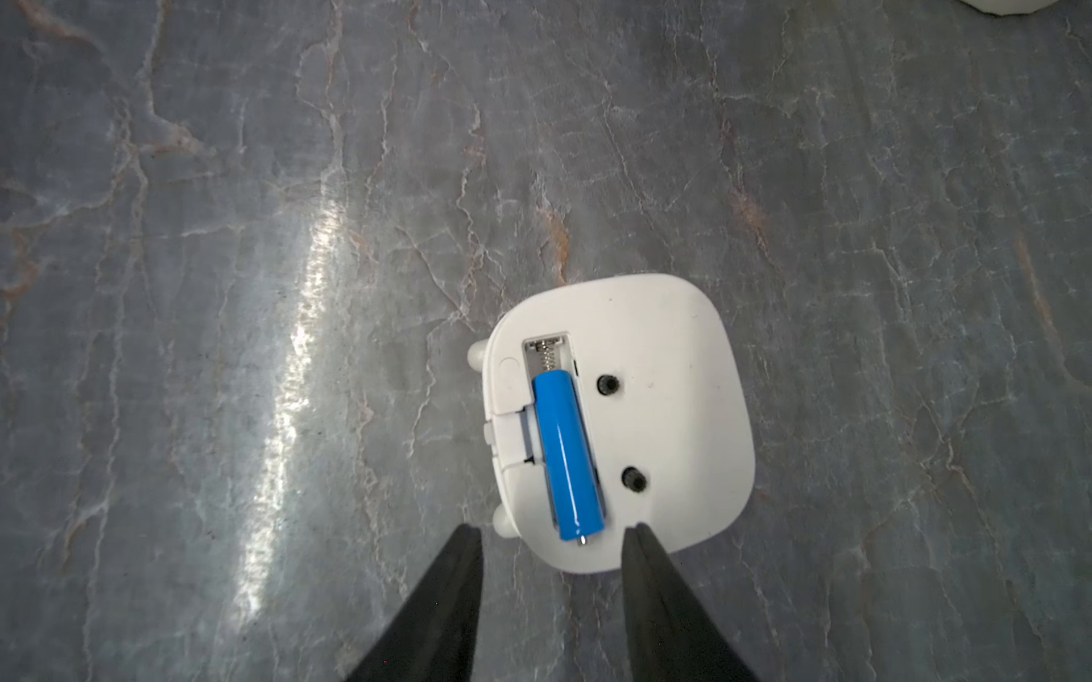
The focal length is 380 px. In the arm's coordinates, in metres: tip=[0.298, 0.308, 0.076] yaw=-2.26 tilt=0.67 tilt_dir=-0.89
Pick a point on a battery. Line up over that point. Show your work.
Battery: at (567, 461)
Going straight down, the gripper lands at: (538, 520)
Gap right in the image ≈ 0.008 m
Gap up in the image ≈ 0.017 m
Image right, in the arm's axes = (cos(yaw), sin(yaw)) = (cos(-2.26), sin(-2.26)) = (-0.636, -0.772)
Image up, in the arm's axes = (-sin(yaw), cos(yaw)) = (0.772, -0.636)
Move = gap right * image right + gap up * image up = 0.008 * (-0.636, -0.772) + 0.017 * (0.772, -0.636) = (0.008, -0.017) m
Goal = tip + move = (0.298, 0.308) + (0.008, -0.017) = (0.306, 0.291) m
Distance to move = sqrt(0.008^2 + (-0.017)^2) = 0.019 m
Lined up already (within 0.02 m)? 0.019 < 0.02, so yes
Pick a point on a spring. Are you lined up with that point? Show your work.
Spring: at (547, 354)
Going straight down, the gripper lands at: (538, 520)
Gap right in the image ≈ 0.003 m
Gap up in the image ≈ 0.049 m
Image right, in the arm's axes = (cos(yaw), sin(yaw)) = (cos(-2.26), sin(-2.26)) = (-0.636, -0.772)
Image up, in the arm's axes = (-sin(yaw), cos(yaw)) = (0.772, -0.636)
Move = gap right * image right + gap up * image up = 0.003 * (-0.636, -0.772) + 0.049 * (0.772, -0.636) = (0.036, -0.033) m
Goal = tip + move = (0.298, 0.308) + (0.036, -0.033) = (0.334, 0.275) m
Distance to move = sqrt(0.036^2 + (-0.033)^2) = 0.049 m
Lined up (within 0.02 m)? 0.049 >= 0.02, so no
